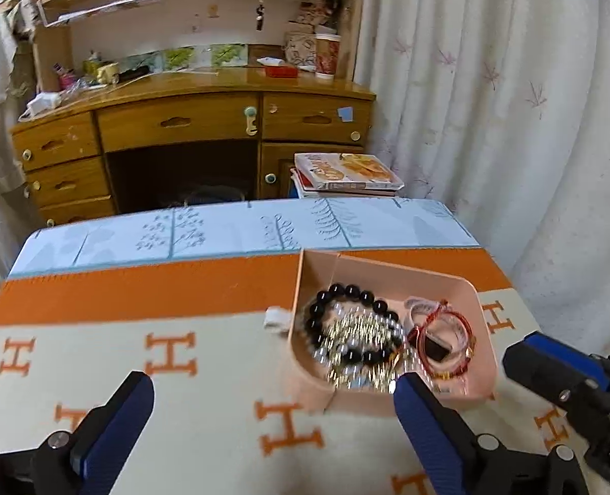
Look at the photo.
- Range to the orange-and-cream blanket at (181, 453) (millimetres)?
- It's roughly 170 millimetres from the lens.
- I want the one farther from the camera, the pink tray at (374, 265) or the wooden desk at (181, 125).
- The more distant is the wooden desk.
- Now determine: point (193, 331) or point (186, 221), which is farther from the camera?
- Point (186, 221) lies farther out.
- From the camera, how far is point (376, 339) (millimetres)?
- Estimated at 243 millimetres.
